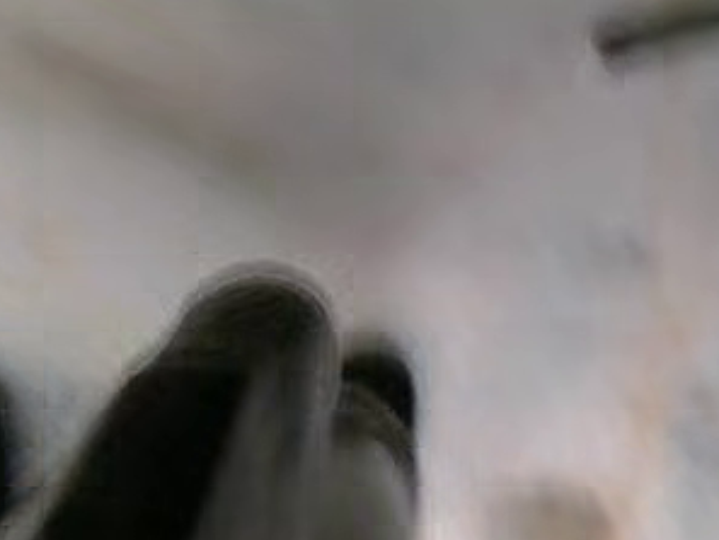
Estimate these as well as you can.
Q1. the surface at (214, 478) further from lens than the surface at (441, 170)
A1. No.

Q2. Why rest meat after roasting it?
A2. Resting lets the juices redistribute so the meat stays moist when it's cut.

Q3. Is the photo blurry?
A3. Yes, very blurry

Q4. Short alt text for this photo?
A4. Blurry dark rounded shapes against a pale background

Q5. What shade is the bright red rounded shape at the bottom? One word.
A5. Black

